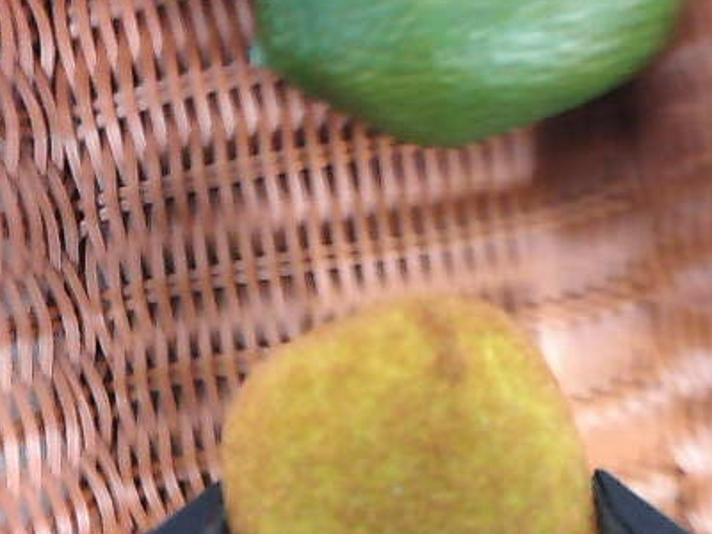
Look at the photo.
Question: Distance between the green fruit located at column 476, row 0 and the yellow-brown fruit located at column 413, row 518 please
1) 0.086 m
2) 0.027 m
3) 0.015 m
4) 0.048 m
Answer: 1

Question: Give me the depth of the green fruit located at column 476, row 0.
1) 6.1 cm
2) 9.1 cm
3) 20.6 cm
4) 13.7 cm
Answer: 4

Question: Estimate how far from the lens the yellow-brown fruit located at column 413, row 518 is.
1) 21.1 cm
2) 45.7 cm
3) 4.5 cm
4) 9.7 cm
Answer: 4

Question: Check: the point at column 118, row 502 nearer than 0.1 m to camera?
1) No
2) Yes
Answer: 1

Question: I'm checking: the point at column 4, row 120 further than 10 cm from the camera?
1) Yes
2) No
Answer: 1

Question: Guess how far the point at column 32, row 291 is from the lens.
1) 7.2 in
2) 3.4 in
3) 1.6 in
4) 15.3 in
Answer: 1

